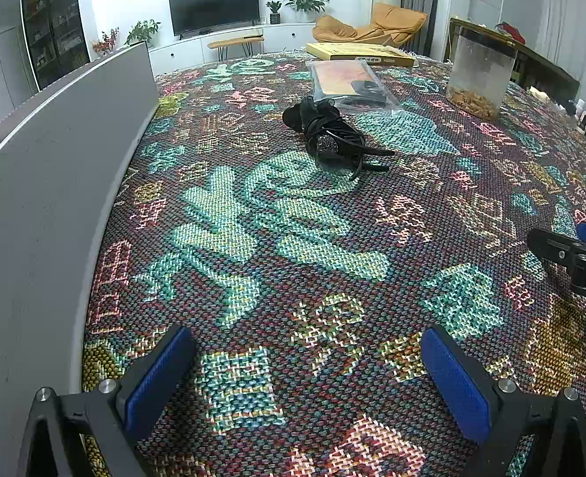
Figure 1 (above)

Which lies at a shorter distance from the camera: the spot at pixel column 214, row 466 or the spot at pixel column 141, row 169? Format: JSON {"value": "spot at pixel column 214, row 466"}
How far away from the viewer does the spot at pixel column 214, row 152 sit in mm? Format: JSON {"value_mm": 207}
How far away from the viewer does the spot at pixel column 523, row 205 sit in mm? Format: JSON {"value_mm": 161}
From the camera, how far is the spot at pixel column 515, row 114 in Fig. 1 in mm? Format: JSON {"value_mm": 311}
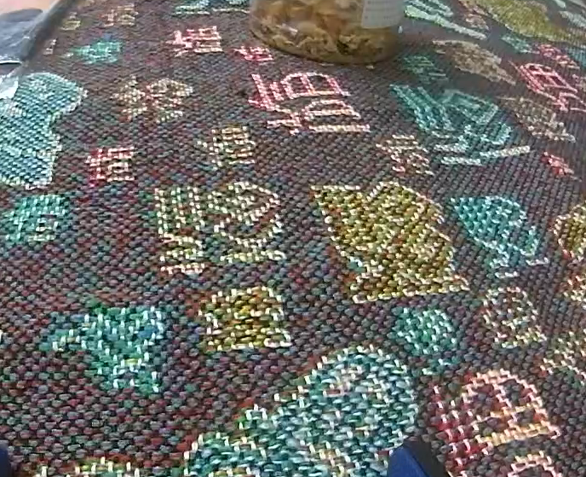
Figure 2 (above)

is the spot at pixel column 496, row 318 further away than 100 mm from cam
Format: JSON {"value": true}
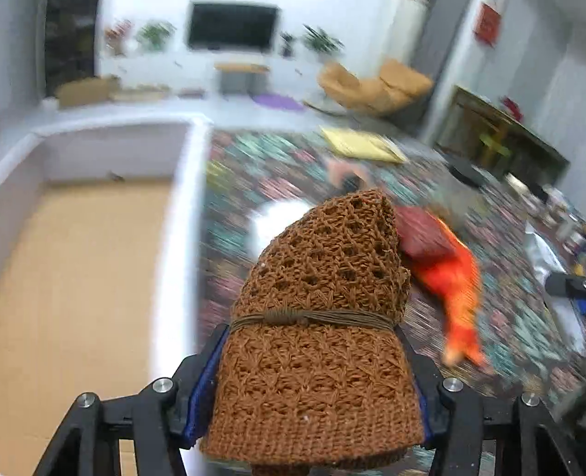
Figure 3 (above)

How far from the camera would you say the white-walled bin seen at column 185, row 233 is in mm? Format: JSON {"value_mm": 218}
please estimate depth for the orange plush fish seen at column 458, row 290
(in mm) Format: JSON {"value_mm": 312}
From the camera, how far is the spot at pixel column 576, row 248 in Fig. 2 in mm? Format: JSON {"value_mm": 178}
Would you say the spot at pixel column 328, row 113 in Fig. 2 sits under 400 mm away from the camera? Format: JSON {"value": true}
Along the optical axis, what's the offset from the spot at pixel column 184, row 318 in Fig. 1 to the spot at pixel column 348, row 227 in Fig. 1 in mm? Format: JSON {"value_mm": 35}
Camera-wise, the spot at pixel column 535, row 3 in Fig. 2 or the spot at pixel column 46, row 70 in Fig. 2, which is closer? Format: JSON {"value": "spot at pixel column 46, row 70 in Fig. 2"}
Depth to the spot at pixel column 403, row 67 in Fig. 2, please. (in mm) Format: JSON {"value_mm": 265}
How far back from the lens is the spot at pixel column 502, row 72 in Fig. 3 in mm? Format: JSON {"value_mm": 1979}
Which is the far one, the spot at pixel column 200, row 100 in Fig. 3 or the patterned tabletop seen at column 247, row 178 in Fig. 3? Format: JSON {"value": "spot at pixel column 200, row 100 in Fig. 3"}
